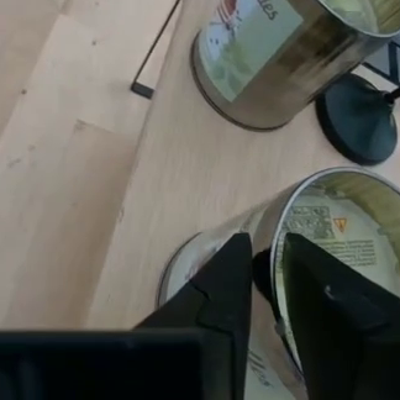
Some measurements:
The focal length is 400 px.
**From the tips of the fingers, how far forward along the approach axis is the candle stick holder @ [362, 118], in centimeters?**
about 16.8 centimeters

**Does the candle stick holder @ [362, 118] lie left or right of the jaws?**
right

